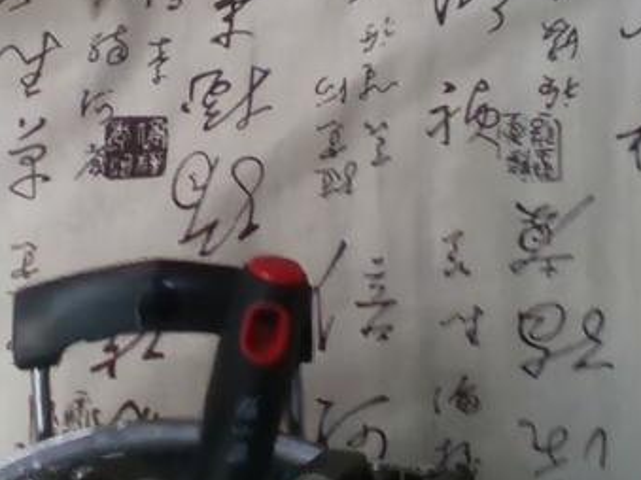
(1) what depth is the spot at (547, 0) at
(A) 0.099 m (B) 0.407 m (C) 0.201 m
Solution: (B) 0.407 m
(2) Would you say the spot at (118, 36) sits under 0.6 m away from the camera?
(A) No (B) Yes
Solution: (B) Yes
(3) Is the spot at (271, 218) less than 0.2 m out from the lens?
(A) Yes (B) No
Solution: (B) No
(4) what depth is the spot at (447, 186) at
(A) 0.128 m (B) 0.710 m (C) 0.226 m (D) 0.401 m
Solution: (D) 0.401 m
